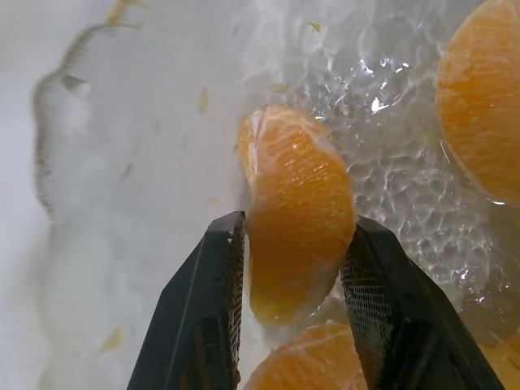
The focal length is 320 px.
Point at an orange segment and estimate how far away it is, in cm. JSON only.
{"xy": [302, 217], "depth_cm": 8.3}
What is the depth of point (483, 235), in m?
0.096
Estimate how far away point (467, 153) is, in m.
0.086
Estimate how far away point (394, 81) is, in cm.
10.3
